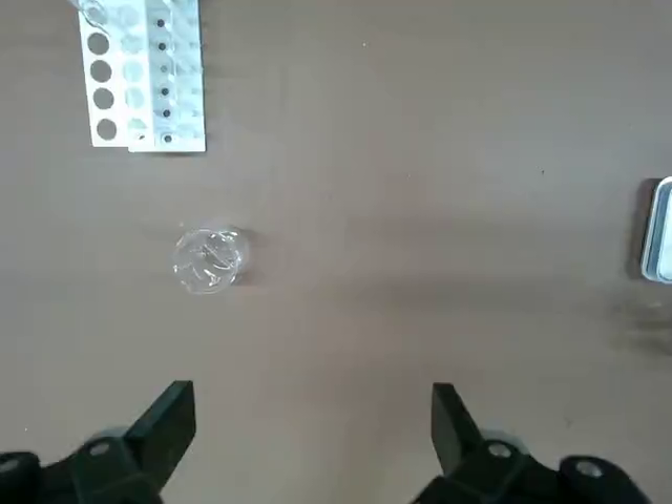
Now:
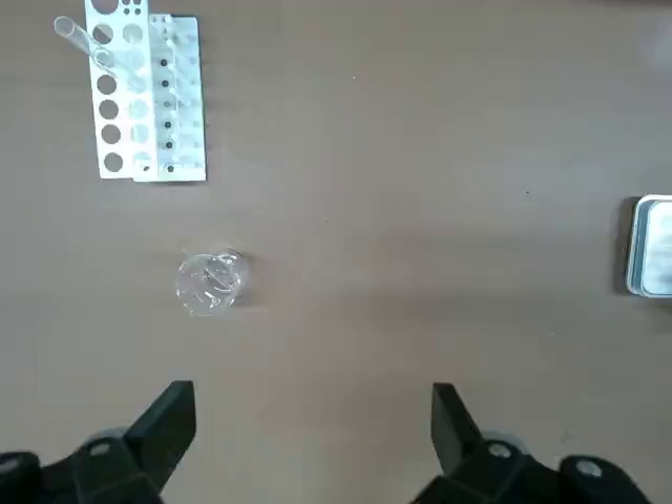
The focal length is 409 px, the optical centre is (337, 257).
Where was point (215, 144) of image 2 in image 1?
[215, 113]
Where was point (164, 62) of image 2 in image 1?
[161, 22]
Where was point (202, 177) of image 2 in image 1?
[201, 149]
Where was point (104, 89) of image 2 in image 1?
[96, 49]
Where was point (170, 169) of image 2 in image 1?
[168, 139]
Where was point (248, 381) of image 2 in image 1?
[247, 362]
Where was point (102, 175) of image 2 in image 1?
[94, 143]
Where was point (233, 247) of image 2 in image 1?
[234, 223]
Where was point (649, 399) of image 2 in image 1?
[657, 387]
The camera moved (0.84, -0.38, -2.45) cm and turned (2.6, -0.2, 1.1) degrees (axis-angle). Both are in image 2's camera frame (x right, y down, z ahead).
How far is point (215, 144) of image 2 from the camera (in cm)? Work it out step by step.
Same point in image 1: (215, 113)
Lens distortion: small
Without the rotation = (215, 113) rotated by (-2.6, 0.2, -1.1) degrees = (216, 136)
Parallax in y = 136 − 144 = -8 px, too small to triangulate
Depth by eye ≈ 57.7 cm
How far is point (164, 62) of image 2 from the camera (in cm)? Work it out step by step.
Same point in image 1: (161, 22)
Lens distortion: small
Without the rotation = (161, 22) rotated by (-2.6, 0.2, -1.1) degrees = (163, 50)
Parallax in y = 50 − 62 = -12 px
Pixels from centre = 50 − 257 = -207 px
Depth = (focal length × move down − pixels from centre × move ahead) / parallax = (409 × (-0.38) − (-207) × (-2.45)) / (-12) = (-155.42 − 507.15) / (-12) = -662.57 / (-12) = 55.2 cm
